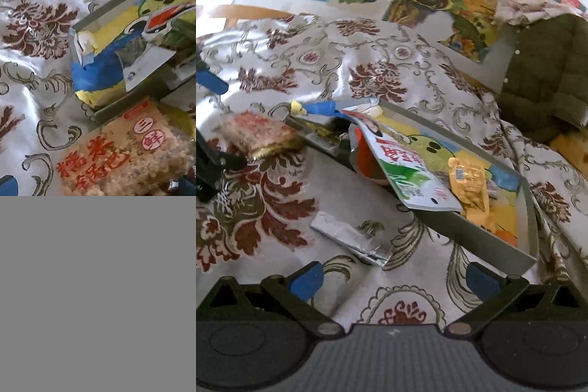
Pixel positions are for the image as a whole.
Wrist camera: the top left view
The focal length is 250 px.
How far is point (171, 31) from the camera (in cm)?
18.5
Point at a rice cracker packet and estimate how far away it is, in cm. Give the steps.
Position in the image: (122, 158)
Edges: (62, 190), (183, 126)
Size in the image = √((183 − 62)² + (190 − 126)²) = 137 px
Physical size ≈ 8.9 cm
Distance from the camera = focal length × physical size ÷ size in the image = 250 × 8.9 ÷ 137 = 16.2 cm
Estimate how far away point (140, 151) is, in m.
0.148
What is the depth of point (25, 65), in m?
0.385
